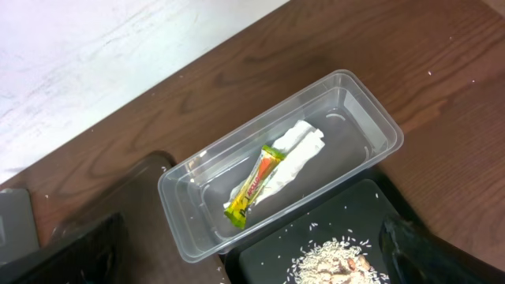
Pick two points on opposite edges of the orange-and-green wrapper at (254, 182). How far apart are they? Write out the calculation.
True span ≈ 13.4 cm
Edges: (232, 223), (274, 149)
Span in the image = sqrt((274 - 232)^2 + (223 - 149)^2) = 85 px
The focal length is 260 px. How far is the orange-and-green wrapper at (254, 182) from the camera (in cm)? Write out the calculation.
Distance from the camera = focal length * true span / span in the image = 260 * 13.4 / 85 = 41.0 cm
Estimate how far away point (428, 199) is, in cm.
36.6
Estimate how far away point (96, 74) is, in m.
0.48
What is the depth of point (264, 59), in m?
0.51
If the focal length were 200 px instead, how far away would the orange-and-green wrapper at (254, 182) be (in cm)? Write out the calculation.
Distance from the camera = focal length * true span / span in the image = 200 * 13.4 / 85 = 31.5 cm
